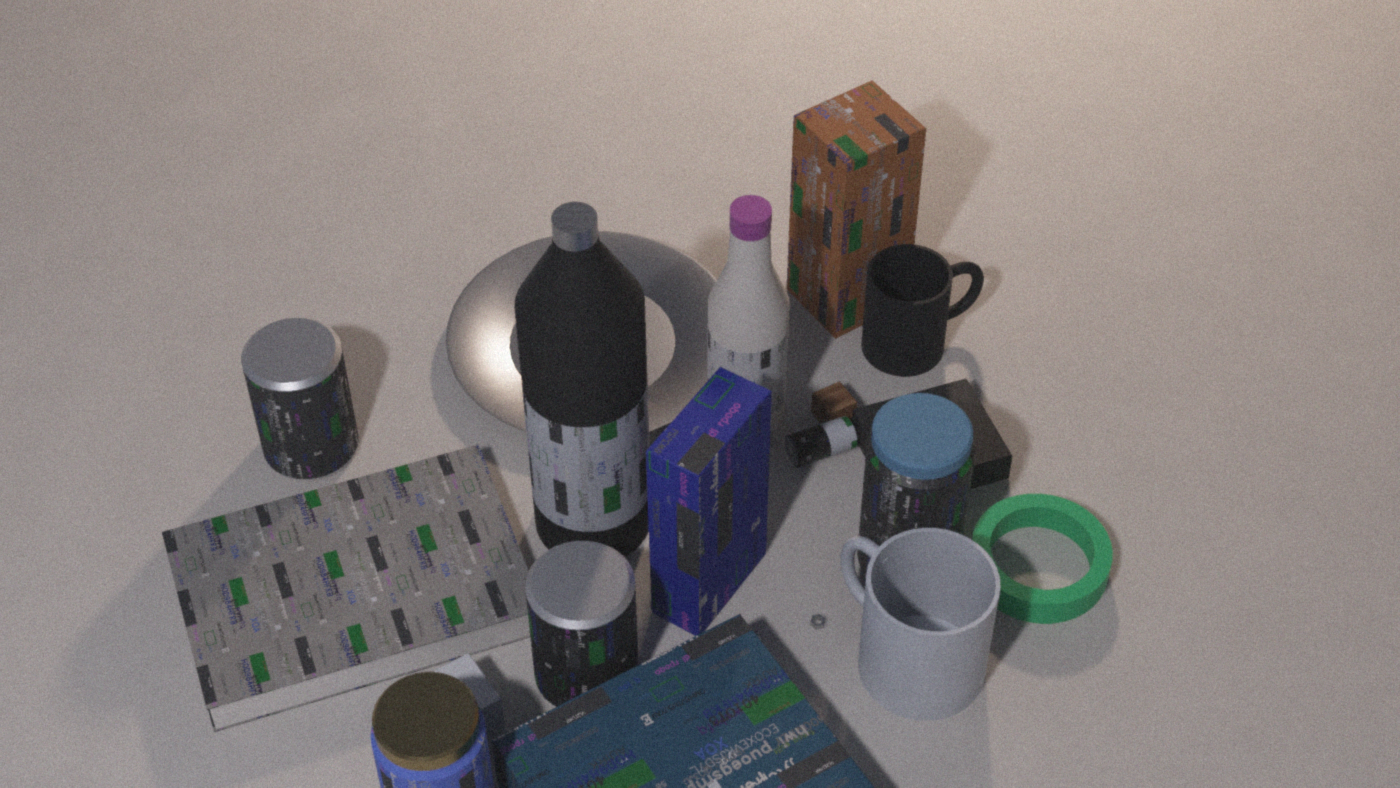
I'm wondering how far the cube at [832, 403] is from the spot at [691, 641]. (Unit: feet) roughly 0.9 ft
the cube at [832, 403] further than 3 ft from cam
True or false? true
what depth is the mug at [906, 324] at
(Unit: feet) roughly 5.4 ft
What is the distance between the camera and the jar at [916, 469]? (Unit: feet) roughly 4.7 ft
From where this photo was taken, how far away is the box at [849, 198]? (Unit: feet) roughly 5.2 ft
